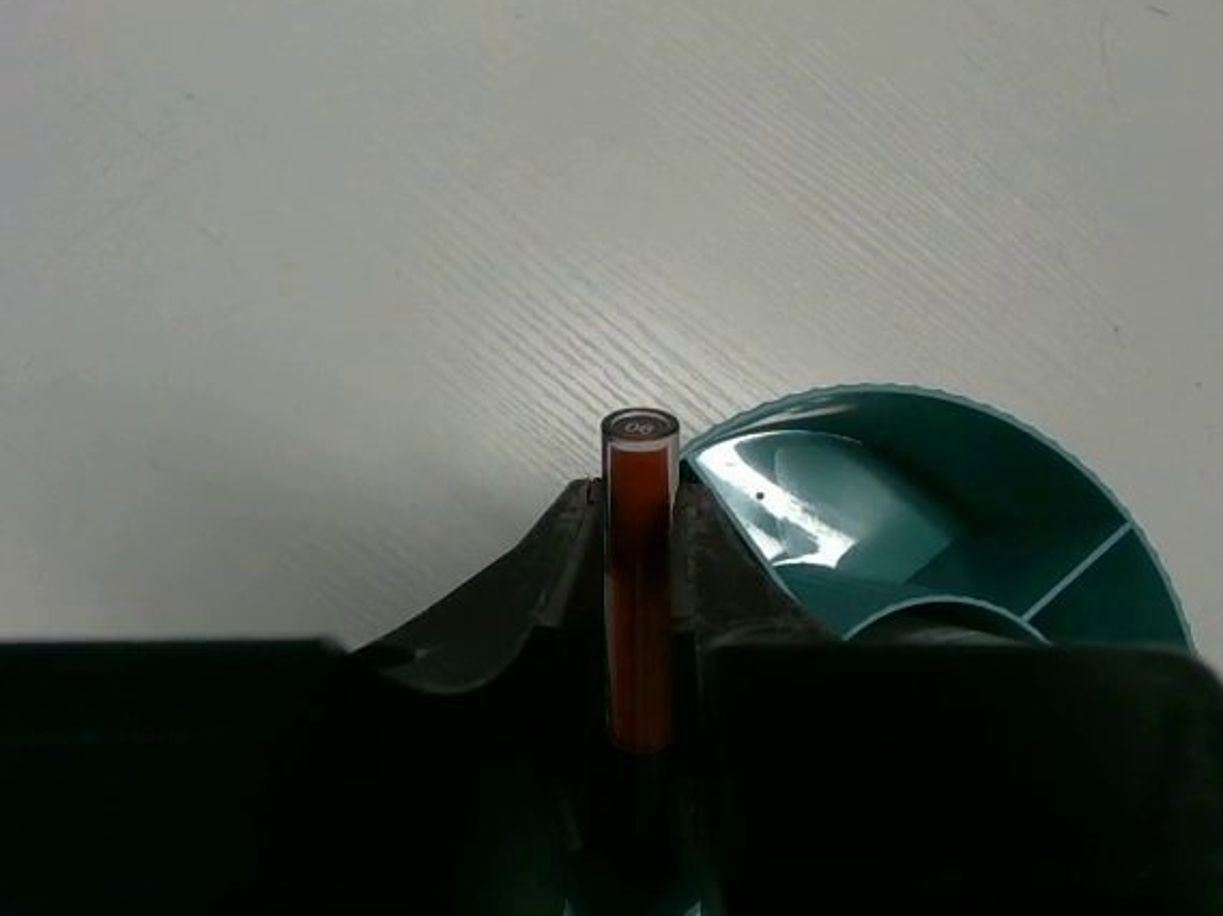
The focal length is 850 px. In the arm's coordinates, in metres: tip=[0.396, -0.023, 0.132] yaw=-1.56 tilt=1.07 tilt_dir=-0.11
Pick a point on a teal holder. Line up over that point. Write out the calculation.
Teal holder: pixel (886, 502)
Going straight down, the gripper lands at: (641, 503)
Offset right in the image ≈ 0.092 m
Offset up in the image ≈ 0.007 m
Image right, in the arm's axes = (cos(yaw), sin(yaw)) = (cos(-1.56), sin(-1.56)) = (0.011, -1.000)
Image up, in the arm's axes = (-sin(yaw), cos(yaw)) = (1.000, 0.011)
Move = offset right * image right + offset up * image up = 0.092 * (0.011, -1.000) + 0.007 * (1.000, 0.011) = (0.008, -0.092) m
Target = tip + move = (0.396, -0.023) + (0.008, -0.092) = (0.404, -0.115) m
Length of the move = sqrt(0.008^2 + (-0.092)^2) = 0.092 m
Lined up to begin with (within 0.02 m)? 0.092 >= 0.02, so no
